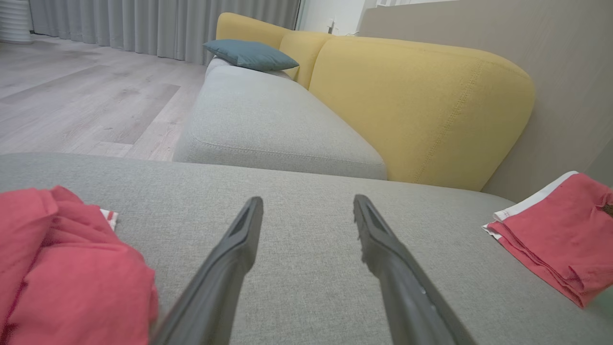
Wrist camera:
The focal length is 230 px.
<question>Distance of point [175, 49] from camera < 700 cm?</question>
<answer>Yes</answer>
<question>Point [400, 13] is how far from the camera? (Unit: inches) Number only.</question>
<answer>48.0</answer>
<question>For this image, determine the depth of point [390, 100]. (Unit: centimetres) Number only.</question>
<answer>75.8</answer>
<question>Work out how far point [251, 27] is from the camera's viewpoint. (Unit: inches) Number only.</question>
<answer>92.6</answer>
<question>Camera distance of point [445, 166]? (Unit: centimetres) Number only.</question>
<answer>63.2</answer>
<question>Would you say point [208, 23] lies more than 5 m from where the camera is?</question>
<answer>No</answer>
